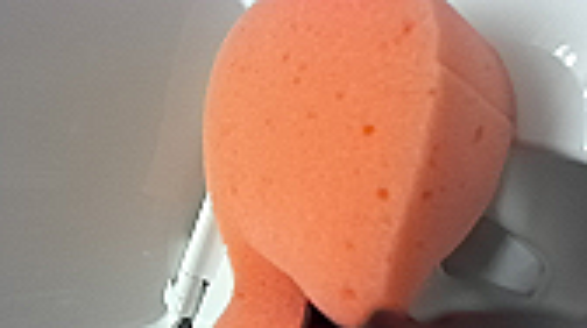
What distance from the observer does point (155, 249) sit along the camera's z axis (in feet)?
0.796

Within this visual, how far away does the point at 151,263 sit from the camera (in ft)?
0.805

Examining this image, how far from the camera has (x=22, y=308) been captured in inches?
8.40

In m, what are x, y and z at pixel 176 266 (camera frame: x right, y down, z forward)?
(-0.091, 0.084, 0.256)

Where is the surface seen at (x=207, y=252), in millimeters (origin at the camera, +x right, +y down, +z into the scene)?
(-59, 66, 234)

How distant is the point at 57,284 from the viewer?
219mm

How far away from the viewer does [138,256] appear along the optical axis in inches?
9.39

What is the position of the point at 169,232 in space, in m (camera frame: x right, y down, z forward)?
(-0.092, 0.052, 0.243)

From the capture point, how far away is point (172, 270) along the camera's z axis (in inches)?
10.05

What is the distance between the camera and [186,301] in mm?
242

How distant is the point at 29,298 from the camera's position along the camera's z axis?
0.213 metres

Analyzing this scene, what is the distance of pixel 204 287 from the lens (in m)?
0.243
